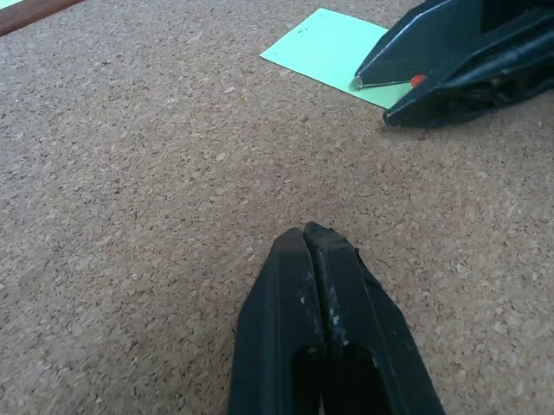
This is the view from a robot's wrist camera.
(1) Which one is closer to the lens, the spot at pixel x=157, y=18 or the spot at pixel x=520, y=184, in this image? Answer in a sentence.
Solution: The spot at pixel x=520, y=184 is nearer the lens.
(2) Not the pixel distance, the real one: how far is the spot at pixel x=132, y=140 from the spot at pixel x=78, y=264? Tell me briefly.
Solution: roughly 2.0 inches
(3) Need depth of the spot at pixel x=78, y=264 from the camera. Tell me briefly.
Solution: Somewhere near 4.0 inches.
